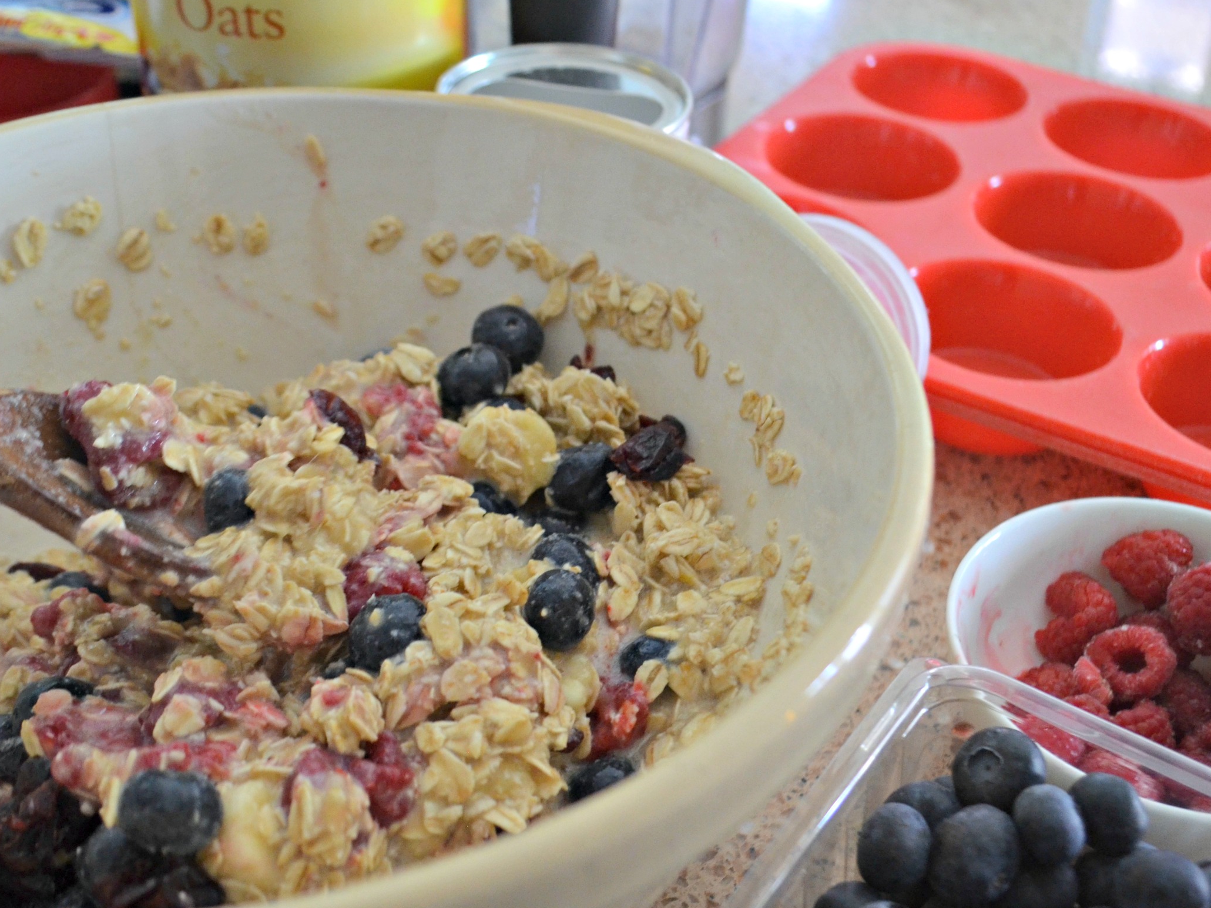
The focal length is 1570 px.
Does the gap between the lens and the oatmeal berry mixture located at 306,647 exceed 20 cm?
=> Yes.
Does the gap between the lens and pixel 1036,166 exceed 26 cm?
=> Yes.
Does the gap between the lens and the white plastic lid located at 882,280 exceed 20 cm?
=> Yes.
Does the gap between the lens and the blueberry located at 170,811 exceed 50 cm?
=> No.
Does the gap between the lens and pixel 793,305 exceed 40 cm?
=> No.
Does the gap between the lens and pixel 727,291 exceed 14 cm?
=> Yes.
